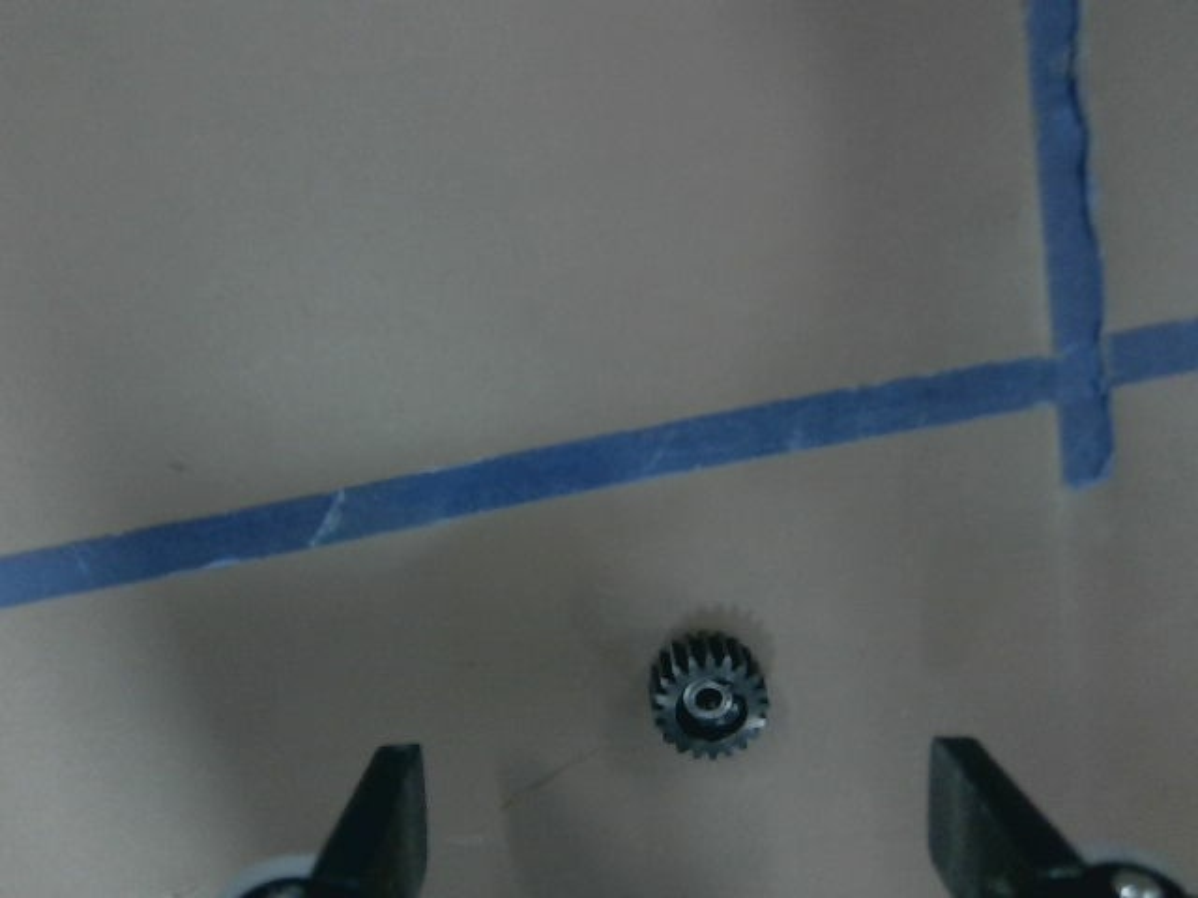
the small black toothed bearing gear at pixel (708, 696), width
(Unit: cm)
around 2.3 cm
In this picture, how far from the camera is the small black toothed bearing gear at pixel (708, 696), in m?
around 0.168 m
